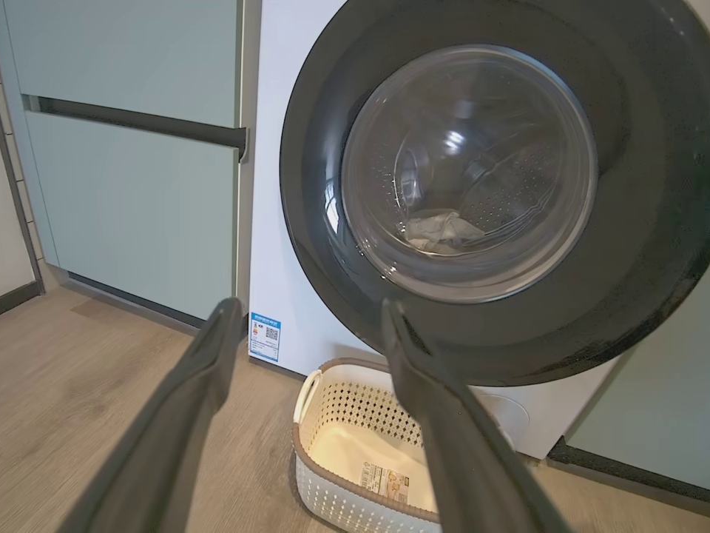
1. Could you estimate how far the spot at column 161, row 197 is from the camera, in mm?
About 663 millimeters
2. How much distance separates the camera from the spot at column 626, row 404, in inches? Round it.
About 23 inches
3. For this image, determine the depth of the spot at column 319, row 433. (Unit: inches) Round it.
About 26 inches
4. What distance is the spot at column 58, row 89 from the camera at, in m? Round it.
About 0.62 meters
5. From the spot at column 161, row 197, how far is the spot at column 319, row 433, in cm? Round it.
About 54 centimeters
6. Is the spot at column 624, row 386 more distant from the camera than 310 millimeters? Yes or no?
Yes
